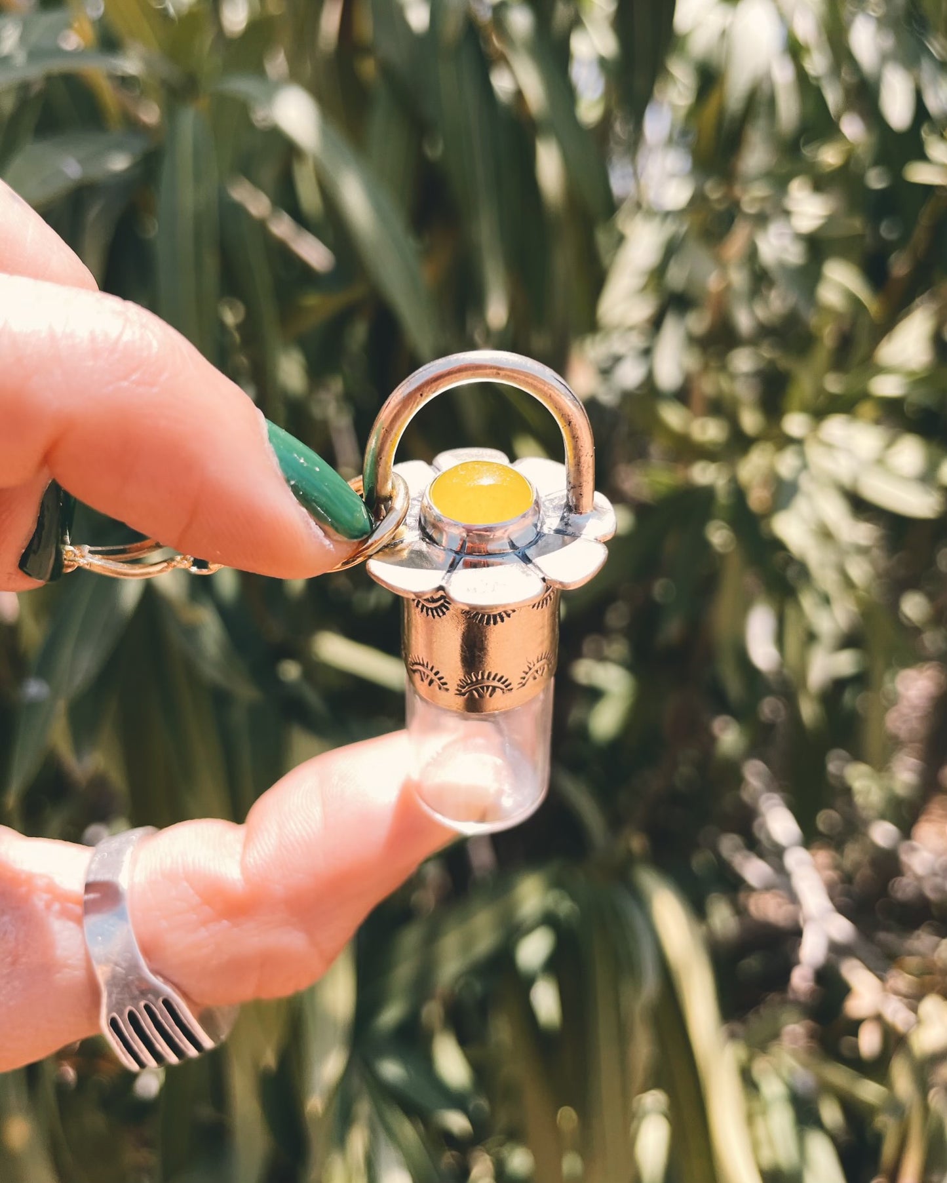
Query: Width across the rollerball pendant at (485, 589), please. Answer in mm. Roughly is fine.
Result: Somewhere near 20 mm.
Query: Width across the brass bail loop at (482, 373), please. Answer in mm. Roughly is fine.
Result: Somewhere near 18 mm.
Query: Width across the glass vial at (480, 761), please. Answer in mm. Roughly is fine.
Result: Somewhere near 13 mm.
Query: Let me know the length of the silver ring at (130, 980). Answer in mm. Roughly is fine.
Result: My estimate is 23 mm.
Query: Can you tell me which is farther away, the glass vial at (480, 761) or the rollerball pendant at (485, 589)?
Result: That would be the glass vial.
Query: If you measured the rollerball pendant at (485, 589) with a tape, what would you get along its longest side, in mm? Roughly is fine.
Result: Somewhere around 45 mm.
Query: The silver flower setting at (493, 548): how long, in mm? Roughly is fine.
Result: I'd say 23 mm.
